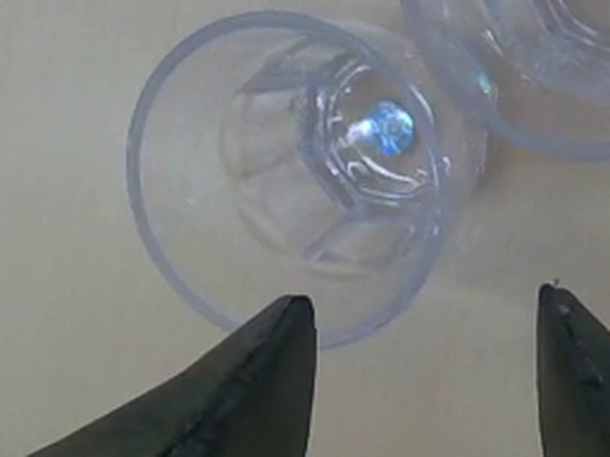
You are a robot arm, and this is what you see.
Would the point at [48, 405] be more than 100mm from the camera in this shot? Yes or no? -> yes
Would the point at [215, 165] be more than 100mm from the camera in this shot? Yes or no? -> yes
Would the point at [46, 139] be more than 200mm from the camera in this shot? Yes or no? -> yes
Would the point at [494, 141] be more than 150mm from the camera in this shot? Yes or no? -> yes
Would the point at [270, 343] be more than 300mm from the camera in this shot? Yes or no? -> no
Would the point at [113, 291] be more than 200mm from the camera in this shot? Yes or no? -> yes
